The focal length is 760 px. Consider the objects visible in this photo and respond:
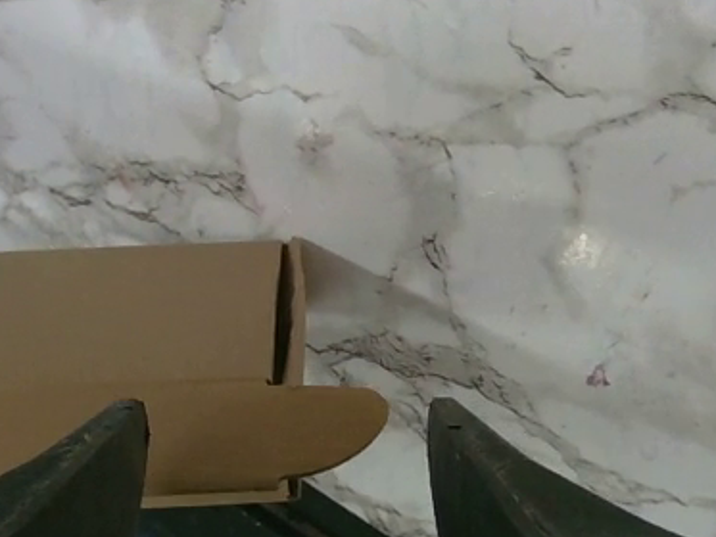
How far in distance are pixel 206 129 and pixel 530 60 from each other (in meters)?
0.136

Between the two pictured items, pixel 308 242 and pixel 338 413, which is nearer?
pixel 338 413

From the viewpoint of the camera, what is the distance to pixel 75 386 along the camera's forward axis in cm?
17.5

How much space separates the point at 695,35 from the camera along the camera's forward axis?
21.3 cm

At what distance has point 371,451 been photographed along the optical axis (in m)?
0.303

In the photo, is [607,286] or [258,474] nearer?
[258,474]

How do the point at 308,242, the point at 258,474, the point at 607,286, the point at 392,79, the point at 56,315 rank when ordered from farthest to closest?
1. the point at 308,242
2. the point at 392,79
3. the point at 607,286
4. the point at 56,315
5. the point at 258,474

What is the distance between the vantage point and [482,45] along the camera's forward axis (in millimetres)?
243

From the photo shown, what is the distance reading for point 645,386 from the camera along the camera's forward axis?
24.2 centimetres

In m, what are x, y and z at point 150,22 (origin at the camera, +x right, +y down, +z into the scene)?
(-0.086, -0.101, 0.311)

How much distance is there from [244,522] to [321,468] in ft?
0.633

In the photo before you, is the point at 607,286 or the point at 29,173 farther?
the point at 29,173

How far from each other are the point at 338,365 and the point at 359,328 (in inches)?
0.78

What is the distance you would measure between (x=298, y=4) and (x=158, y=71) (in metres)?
0.075

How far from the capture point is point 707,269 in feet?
0.738

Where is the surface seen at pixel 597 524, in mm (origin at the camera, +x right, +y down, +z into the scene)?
(26, 28, 82)

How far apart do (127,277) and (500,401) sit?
0.447ft

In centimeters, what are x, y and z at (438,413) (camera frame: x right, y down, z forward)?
(1.4, 2.5, 13.1)

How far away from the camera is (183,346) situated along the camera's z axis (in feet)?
0.652

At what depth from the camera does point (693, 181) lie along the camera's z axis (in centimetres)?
22.1

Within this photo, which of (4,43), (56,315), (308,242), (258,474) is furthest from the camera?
(4,43)

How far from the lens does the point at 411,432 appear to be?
29.1 centimetres

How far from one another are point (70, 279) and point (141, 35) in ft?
0.395
